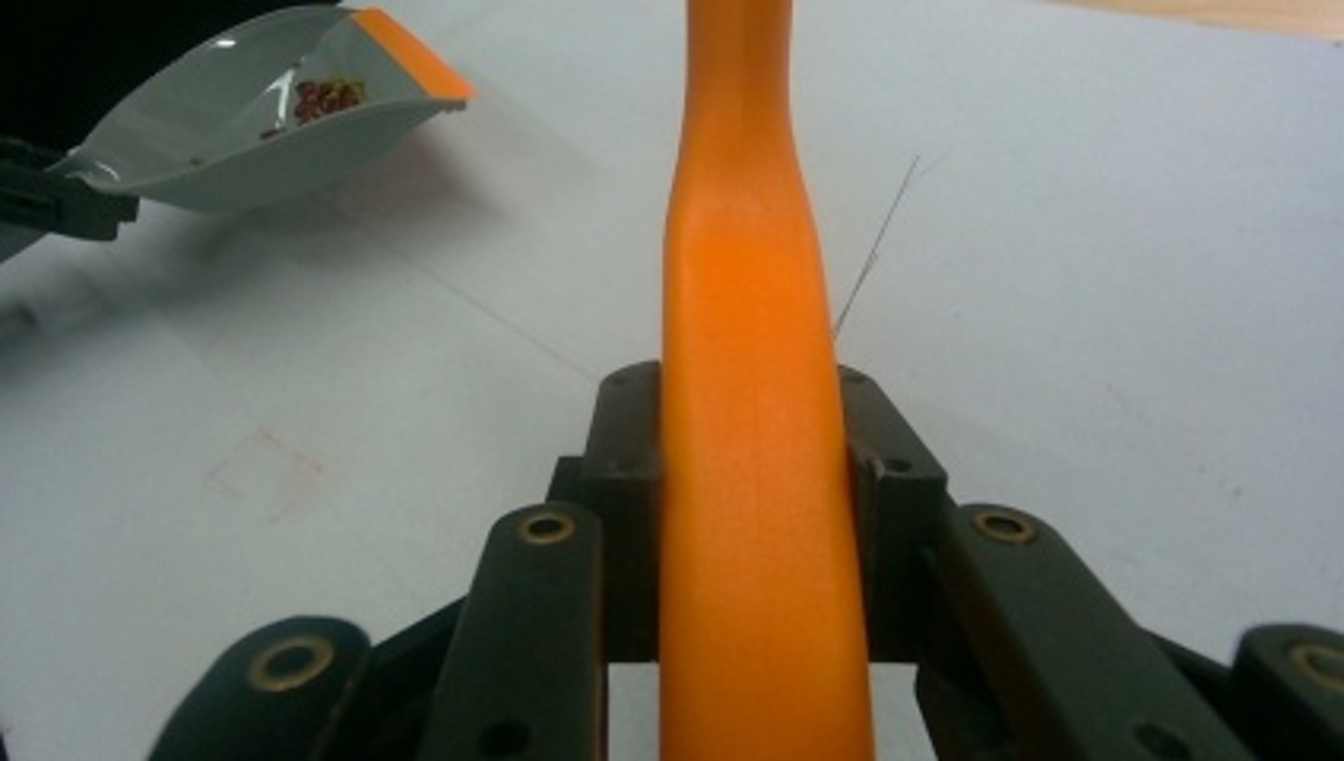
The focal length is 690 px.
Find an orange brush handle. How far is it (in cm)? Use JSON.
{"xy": [762, 651], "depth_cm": 7.2}
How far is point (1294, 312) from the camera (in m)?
0.207
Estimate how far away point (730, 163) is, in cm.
10.4
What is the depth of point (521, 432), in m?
0.238
